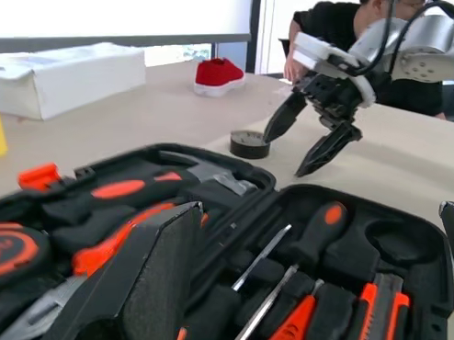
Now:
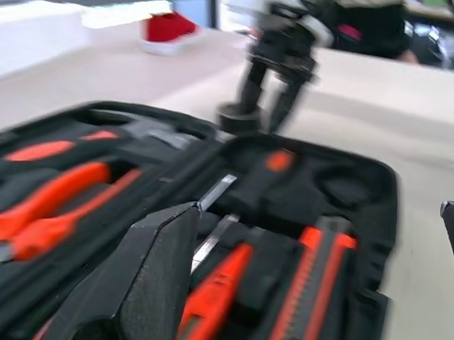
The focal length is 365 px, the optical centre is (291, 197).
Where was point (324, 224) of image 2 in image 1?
[382, 281]
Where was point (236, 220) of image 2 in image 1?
[298, 269]
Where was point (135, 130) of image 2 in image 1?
[199, 174]
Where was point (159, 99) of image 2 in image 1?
[212, 142]
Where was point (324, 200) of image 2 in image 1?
[379, 257]
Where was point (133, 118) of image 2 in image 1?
[196, 161]
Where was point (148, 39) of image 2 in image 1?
[200, 82]
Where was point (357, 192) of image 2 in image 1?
[408, 250]
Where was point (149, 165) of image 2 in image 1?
[215, 210]
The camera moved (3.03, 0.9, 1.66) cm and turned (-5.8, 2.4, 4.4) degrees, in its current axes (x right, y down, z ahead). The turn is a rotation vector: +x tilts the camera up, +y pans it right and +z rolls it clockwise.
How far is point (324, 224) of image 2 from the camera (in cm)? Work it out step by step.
Match in image 1: (382, 281)
Lens distortion: small
Corrected for the turn = (382, 281) rotated by (5.8, -2.4, -4.4) degrees = (369, 236)
Disparity in x = 369 − 324 = 45 px
Pixels from centre = 369 − 291 = 78 px
Depth = (focal length × move right − pixels from centre × move ahead) ÷ disparity = (365 × 3.03 − 78 × 1.66) ÷ 45 = (1105.95 − 129.48) ÷ 45 = 976.47 ÷ 45 = 21.7 cm
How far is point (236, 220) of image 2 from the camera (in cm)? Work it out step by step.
Match in image 1: (298, 269)
Lens distortion: small
Corrected for the turn = (298, 269) rotated by (5.8, -2.4, -4.4) degrees = (287, 231)
Disparity in x = 287 − 236 = 51 px
Pixels from centre = 287 − 291 = -4 px
Depth = (focal length × move right − pixels from centre × move ahead) ÷ disparity = (365 × 3.03 − (-4) × 1.66) ÷ 51 = (1105.95 − (-6.64)) ÷ 51 = 1112.59 ÷ 51 = 21.8 cm
